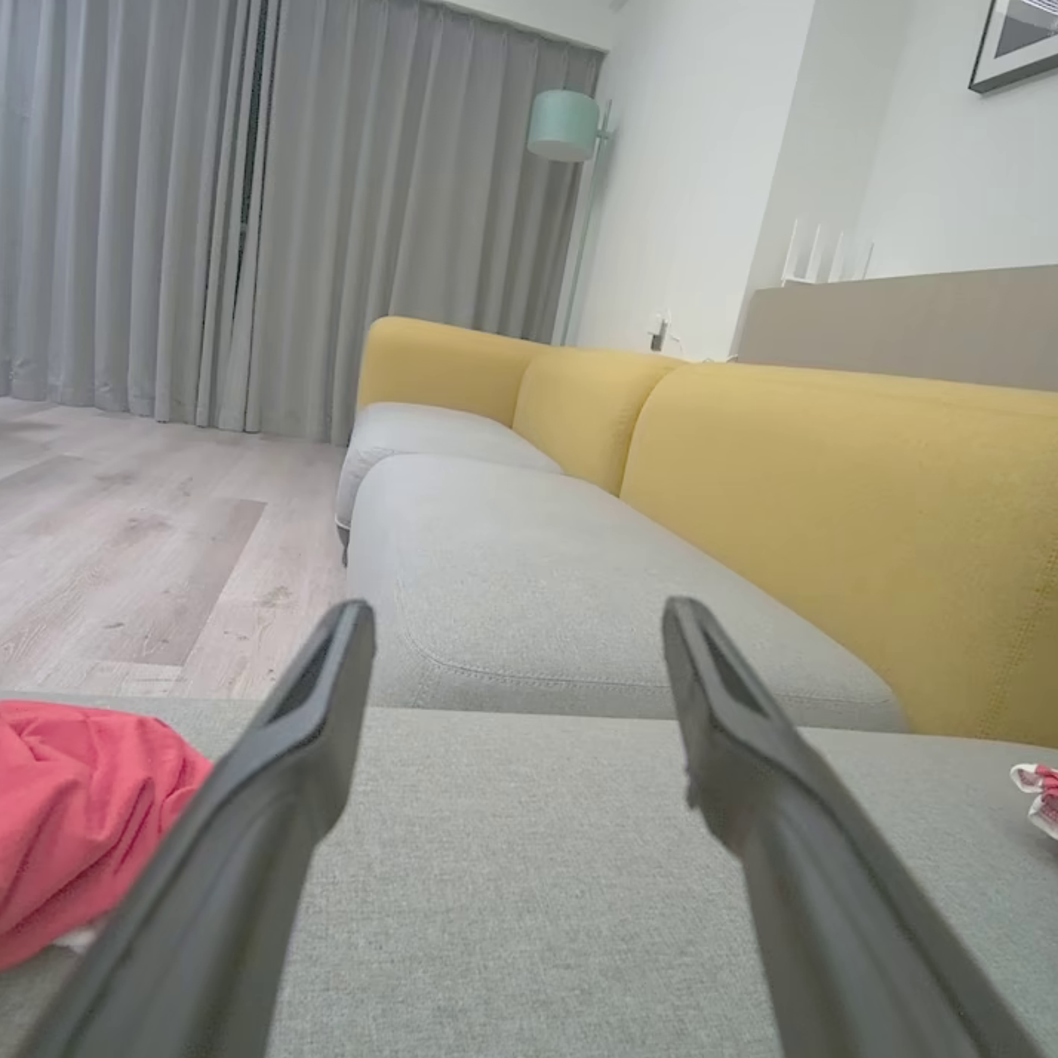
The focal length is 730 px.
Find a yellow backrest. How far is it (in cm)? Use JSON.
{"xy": [1009, 534], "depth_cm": 73.9}
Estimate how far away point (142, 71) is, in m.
2.97
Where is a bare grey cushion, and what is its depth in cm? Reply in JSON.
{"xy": [516, 574], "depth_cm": 81.8}
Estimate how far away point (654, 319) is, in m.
2.44
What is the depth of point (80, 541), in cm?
165.5
